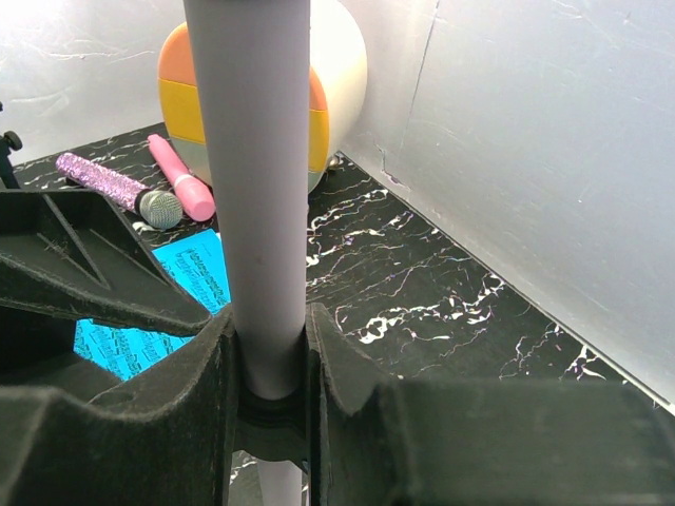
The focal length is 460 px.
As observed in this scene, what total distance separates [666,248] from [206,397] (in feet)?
1.607

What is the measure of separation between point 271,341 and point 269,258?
2.7 centimetres

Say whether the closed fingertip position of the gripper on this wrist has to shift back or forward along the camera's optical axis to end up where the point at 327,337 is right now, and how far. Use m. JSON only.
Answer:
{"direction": "back", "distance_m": 0.040}

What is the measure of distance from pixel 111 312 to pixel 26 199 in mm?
56

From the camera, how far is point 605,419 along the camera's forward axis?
3.4 centimetres

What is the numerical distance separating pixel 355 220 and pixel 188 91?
10.81 inches

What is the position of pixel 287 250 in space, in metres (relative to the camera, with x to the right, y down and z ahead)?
(-0.011, -0.001, 0.095)

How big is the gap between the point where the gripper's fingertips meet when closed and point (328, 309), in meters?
0.381

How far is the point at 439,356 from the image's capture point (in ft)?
1.622

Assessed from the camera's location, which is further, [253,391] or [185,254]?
[185,254]

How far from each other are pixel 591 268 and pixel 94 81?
2.507ft

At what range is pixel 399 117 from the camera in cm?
65.9

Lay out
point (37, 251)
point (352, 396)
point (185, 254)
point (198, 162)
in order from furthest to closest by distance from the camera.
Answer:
point (198, 162)
point (185, 254)
point (37, 251)
point (352, 396)

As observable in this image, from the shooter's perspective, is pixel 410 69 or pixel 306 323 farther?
pixel 410 69

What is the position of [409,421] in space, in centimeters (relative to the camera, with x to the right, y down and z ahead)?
(0.5, 1.3, 3.4)

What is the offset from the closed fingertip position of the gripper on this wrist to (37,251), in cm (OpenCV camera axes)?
(-8.3, -2.0, 0.2)

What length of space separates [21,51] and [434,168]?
0.623 m

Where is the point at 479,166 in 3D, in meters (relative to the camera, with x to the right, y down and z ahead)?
(0.173, -0.107, 0.579)

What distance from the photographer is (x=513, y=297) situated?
0.563m

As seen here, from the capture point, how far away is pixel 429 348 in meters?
0.501

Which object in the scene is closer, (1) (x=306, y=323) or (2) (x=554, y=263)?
(1) (x=306, y=323)

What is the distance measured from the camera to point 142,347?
47.2 centimetres

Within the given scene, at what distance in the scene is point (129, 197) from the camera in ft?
1.963

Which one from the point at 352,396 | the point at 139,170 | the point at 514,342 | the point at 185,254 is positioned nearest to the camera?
the point at 352,396

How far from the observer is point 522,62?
49.4 centimetres

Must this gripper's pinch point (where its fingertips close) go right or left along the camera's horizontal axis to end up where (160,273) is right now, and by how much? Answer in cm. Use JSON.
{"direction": "left", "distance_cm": 4.5}

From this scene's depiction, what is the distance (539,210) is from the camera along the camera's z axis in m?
0.536
